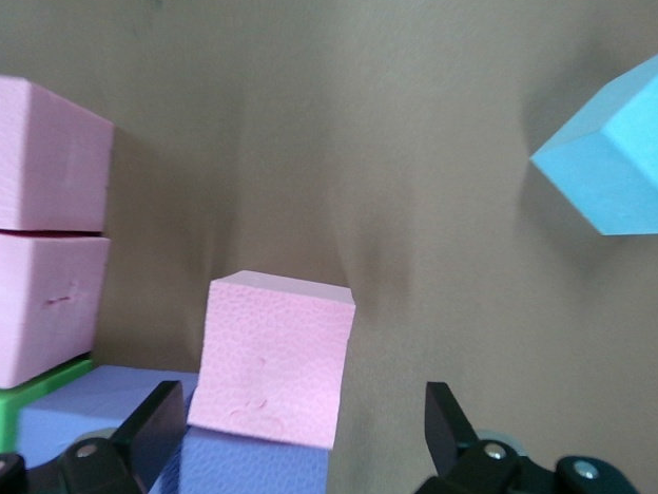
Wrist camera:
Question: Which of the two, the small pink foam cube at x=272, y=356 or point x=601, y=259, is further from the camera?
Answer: point x=601, y=259

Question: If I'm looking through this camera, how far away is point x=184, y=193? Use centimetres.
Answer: 22.2cm

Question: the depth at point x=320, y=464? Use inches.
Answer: 6.0in

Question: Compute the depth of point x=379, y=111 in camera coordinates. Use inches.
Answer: 8.7in

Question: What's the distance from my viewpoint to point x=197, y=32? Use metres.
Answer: 0.222m

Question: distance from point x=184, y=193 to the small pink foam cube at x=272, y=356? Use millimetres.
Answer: 115mm

